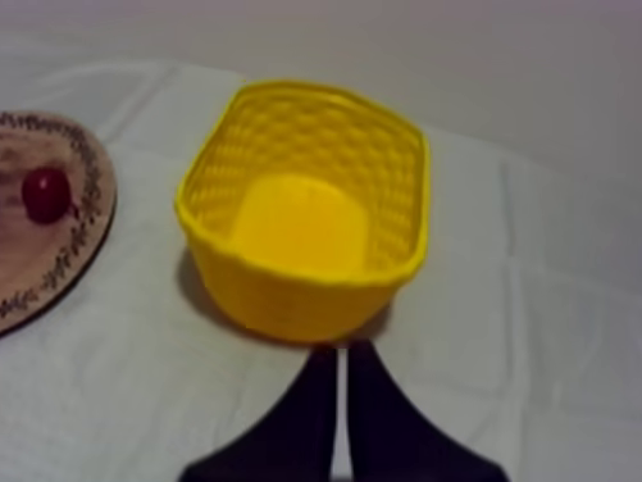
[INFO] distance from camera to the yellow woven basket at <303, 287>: 311 mm
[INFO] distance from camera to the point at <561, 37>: 540 mm
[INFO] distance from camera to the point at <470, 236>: 519 mm
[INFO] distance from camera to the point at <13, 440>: 287 mm
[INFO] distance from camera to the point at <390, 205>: 463 mm
